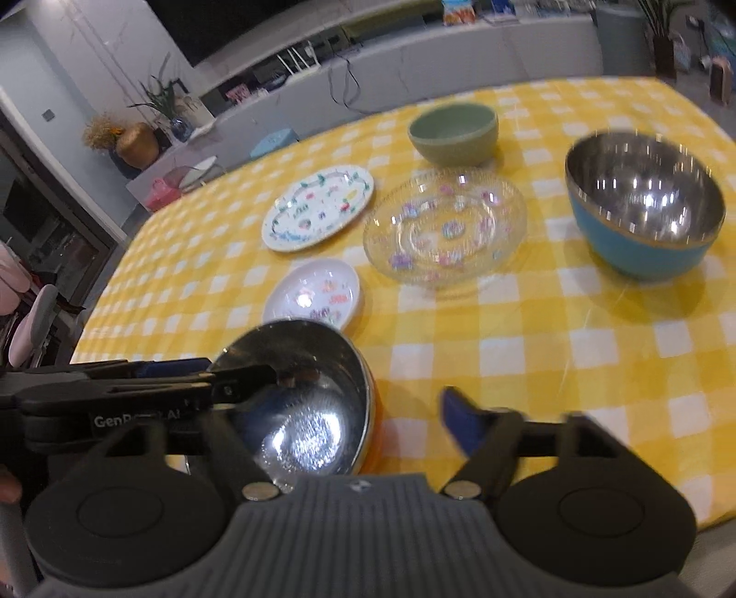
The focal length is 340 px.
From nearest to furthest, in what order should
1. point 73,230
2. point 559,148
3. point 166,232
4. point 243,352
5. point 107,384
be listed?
point 107,384 < point 243,352 < point 559,148 < point 166,232 < point 73,230

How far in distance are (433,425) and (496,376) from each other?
0.051 m

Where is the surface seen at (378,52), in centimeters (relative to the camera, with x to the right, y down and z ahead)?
(6.8, -117.5, 125.7)

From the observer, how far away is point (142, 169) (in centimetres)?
200.7

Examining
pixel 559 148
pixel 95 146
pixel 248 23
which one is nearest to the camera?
pixel 559 148

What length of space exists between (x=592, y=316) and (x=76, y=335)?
220.7 centimetres

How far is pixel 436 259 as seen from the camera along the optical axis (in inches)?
11.06

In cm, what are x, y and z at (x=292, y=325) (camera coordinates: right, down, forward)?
(-4.1, 0.9, 19.5)

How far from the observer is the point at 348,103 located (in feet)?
4.887

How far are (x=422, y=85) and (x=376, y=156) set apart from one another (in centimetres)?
130.0

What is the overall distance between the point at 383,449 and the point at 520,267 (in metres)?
0.166

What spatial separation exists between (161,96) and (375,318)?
2.323 metres

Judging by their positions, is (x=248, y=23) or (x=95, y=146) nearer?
(x=248, y=23)

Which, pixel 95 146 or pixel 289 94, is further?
pixel 95 146

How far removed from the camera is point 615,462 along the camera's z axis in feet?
0.184

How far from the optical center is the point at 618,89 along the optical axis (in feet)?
1.069

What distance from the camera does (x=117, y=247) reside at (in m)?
2.259

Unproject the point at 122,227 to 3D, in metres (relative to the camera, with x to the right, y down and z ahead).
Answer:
(-1.970, -0.671, 2.259)

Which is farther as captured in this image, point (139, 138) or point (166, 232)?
point (139, 138)

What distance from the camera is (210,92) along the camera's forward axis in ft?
5.647

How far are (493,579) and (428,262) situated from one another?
26.2 cm

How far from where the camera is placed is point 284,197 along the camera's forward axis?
43.1 centimetres

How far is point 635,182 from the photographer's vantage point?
7.41 inches
